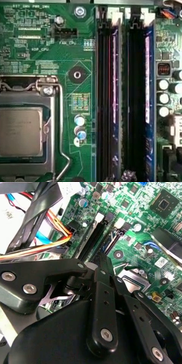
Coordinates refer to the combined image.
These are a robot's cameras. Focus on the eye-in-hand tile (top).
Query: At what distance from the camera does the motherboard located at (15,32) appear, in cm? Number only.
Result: 19
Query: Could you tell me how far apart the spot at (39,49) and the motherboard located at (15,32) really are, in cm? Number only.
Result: 2
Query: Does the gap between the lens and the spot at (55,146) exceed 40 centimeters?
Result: No
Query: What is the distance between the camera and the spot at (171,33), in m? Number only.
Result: 0.20
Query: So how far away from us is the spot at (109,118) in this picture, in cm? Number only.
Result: 19
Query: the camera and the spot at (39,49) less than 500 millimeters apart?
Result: Yes
